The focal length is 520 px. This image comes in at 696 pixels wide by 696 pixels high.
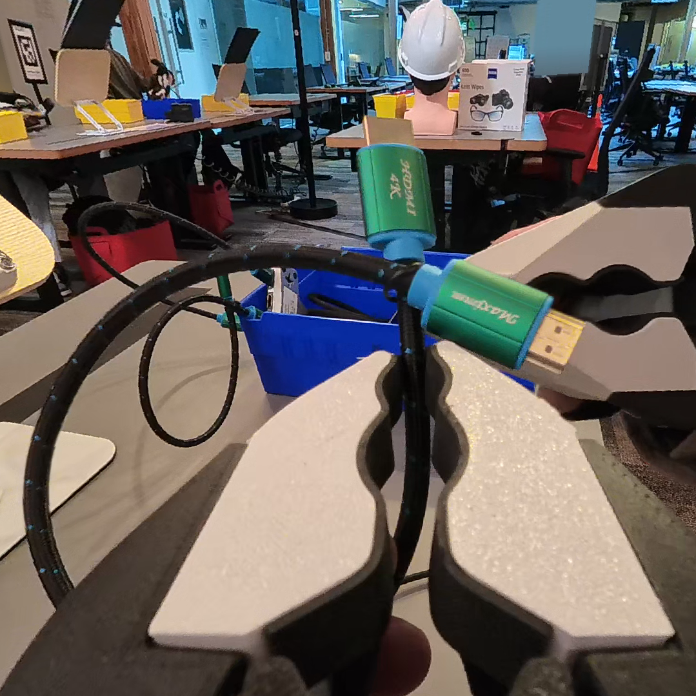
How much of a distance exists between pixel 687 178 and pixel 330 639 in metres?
0.183

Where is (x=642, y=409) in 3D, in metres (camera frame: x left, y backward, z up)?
(-0.096, -0.158, -0.020)

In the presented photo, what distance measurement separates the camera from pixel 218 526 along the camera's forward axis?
0.257 feet

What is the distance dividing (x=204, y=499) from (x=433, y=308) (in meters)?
0.069

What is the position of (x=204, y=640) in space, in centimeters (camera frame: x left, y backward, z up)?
(1.7, -6.2, -3.6)

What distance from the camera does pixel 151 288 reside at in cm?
14.2

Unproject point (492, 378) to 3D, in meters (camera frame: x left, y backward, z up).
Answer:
(-0.031, -0.107, -0.007)

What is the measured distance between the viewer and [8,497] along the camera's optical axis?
1.496 ft

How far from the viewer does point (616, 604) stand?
0.195ft

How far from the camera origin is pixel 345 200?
461.3 centimetres

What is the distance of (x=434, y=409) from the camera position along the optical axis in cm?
12.1

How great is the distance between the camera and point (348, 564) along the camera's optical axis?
7.0cm

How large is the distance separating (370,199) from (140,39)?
494.5 cm

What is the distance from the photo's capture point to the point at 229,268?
146mm

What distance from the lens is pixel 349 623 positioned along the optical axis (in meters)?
0.067
